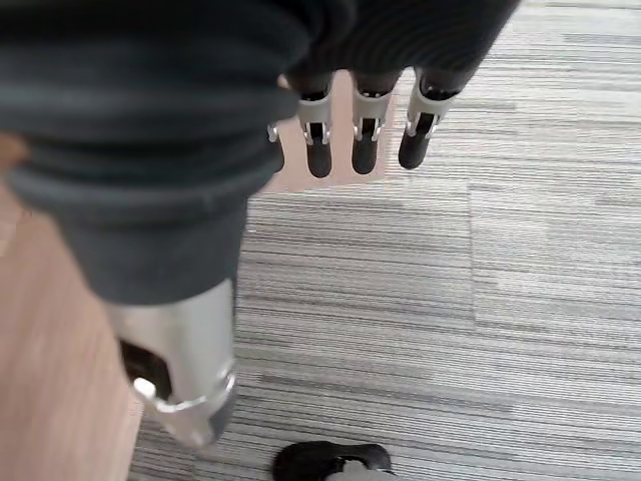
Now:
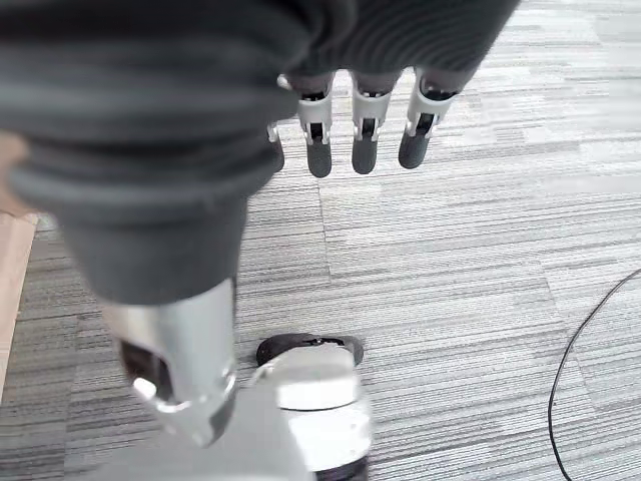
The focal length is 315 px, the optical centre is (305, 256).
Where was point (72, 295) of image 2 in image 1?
hidden
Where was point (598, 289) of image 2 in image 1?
out of view
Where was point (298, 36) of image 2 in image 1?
on the gripper
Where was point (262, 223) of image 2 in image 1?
[403, 245]
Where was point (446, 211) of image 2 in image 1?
[626, 272]
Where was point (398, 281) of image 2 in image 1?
[557, 345]
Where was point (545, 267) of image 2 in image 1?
out of view
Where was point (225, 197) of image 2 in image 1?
on the gripper
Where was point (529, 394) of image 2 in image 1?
out of view
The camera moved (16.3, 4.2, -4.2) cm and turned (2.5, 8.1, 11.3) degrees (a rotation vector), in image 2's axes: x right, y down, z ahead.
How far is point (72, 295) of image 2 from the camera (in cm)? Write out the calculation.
Same point in image 1: hidden, so can't triangulate
Depth ~ 53.2 cm
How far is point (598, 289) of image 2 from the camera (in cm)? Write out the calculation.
Same point in image 1: out of view, so can't triangulate
Depth ~ 57.5 cm
